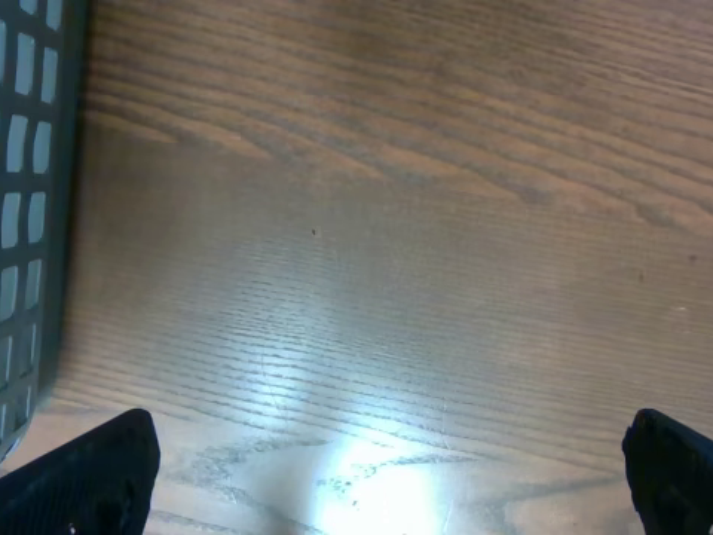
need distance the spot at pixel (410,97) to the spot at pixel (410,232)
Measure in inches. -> 3.4 in
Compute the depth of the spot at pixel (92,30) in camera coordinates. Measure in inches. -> 11.8 in
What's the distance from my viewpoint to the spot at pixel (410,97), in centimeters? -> 30.2 cm
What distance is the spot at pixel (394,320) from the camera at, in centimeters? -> 32.3 cm
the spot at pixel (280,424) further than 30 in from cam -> No
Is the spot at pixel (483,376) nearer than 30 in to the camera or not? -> Yes
